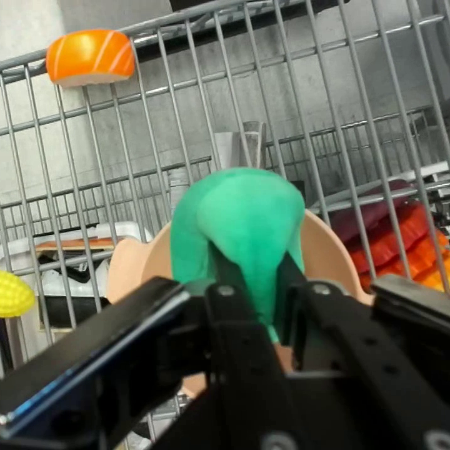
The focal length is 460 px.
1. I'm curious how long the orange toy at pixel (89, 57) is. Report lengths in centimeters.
At its longest, the orange toy at pixel (89, 57) measures roughly 5.7 cm.
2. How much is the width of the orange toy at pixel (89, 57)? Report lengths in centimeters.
The orange toy at pixel (89, 57) is approximately 3.2 cm in width.
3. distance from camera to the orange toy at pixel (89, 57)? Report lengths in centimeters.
Relative to the camera, the orange toy at pixel (89, 57) sits at a depth of 28.9 cm.
